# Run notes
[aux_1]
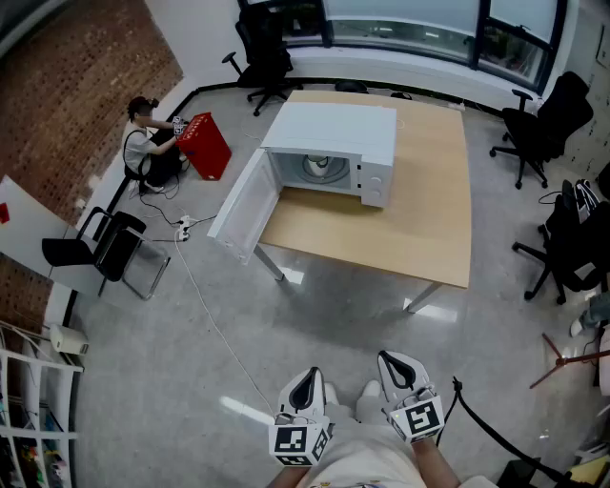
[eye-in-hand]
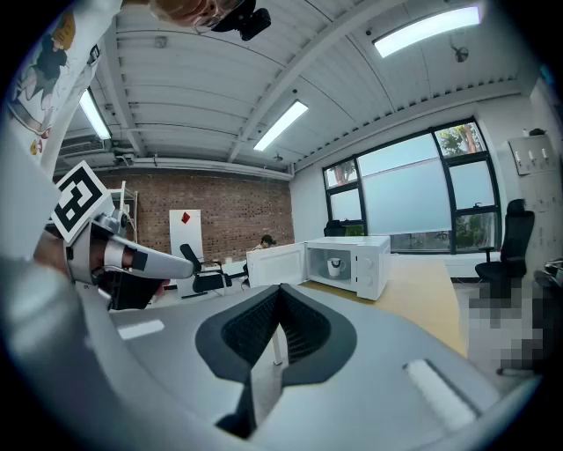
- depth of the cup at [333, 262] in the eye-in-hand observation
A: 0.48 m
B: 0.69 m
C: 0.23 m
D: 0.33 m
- B
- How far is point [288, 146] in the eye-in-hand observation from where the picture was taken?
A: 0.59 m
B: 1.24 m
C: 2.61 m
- C
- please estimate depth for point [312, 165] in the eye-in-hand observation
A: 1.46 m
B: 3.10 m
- B
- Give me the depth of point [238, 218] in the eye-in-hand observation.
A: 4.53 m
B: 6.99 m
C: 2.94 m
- C
